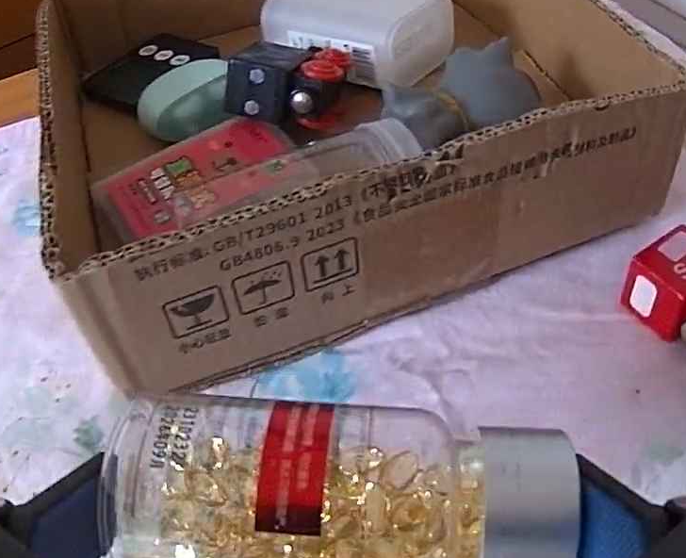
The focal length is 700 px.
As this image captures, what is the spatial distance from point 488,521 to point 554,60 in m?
0.291

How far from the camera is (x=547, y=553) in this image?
0.367 feet

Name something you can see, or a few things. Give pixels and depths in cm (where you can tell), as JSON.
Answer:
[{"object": "black-and-red block toy", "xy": [289, 88], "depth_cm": 30.4}, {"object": "mint green case", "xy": [186, 102], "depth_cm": 32.8}, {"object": "cardboard box", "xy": [351, 191], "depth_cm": 21.9}, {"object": "red packet", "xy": [200, 182]}, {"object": "white case", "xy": [360, 26], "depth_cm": 32.5}, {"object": "clear capsule bottle", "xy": [313, 512]}]

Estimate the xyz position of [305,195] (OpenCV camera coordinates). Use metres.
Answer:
(-0.011, -0.025, 0.213)

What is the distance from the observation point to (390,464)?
4.71 inches

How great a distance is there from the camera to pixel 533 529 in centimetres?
11.3

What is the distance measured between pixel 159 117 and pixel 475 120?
150mm

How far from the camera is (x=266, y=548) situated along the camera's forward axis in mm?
111

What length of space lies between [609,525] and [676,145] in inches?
8.23

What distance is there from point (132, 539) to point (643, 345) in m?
0.220

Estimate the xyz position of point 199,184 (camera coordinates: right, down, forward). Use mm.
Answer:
(-62, -41, 296)

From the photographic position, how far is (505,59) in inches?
11.61

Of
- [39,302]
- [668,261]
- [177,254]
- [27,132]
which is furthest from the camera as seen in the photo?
[27,132]

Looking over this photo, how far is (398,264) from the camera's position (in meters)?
0.253

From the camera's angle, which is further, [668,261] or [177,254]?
[668,261]

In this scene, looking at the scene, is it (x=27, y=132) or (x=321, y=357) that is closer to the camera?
(x=321, y=357)

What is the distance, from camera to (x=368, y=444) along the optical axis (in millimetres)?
122

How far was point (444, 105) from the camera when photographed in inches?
10.93
